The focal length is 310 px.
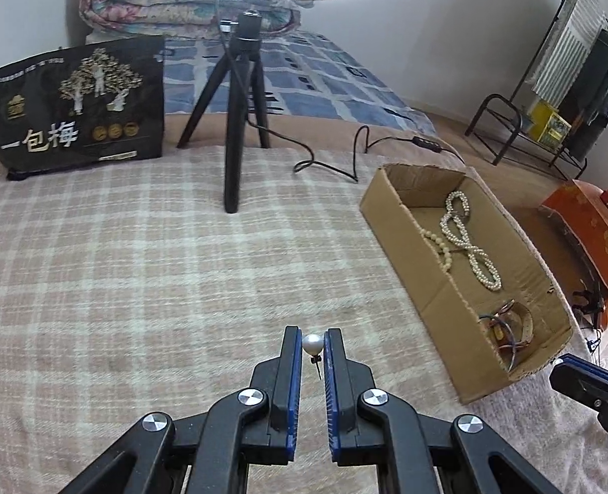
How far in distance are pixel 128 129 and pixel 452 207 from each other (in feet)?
1.420

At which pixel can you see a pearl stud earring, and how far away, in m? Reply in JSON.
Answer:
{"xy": [312, 344], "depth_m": 0.120}

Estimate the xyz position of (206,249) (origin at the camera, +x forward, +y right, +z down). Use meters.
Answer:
(0.269, -0.087, 0.001)

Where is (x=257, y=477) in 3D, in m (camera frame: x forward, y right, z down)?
(0.158, -0.031, 0.149)

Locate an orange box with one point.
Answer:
[595, 238]

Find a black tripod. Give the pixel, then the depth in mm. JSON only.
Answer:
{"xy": [237, 113], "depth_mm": 277}

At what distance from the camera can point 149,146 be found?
12.57 inches

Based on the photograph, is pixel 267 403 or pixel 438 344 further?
pixel 438 344

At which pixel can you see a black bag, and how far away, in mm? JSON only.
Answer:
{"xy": [76, 108], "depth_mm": 246}

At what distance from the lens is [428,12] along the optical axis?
48.77 inches

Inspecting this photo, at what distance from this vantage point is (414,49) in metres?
1.436

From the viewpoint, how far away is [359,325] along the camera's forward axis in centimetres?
25.6

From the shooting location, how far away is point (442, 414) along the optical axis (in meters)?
0.215

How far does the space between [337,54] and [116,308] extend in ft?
3.698

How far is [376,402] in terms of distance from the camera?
7.5 centimetres

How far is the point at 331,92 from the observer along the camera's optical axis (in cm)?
65.8

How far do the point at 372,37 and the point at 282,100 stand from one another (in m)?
1.221

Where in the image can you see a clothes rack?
(560, 88)

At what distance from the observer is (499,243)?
344 mm

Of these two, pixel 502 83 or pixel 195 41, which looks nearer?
pixel 195 41

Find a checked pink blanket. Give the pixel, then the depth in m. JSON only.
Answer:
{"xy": [99, 268], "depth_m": 0.224}

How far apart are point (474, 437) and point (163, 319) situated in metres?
0.218

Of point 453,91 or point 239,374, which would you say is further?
point 453,91
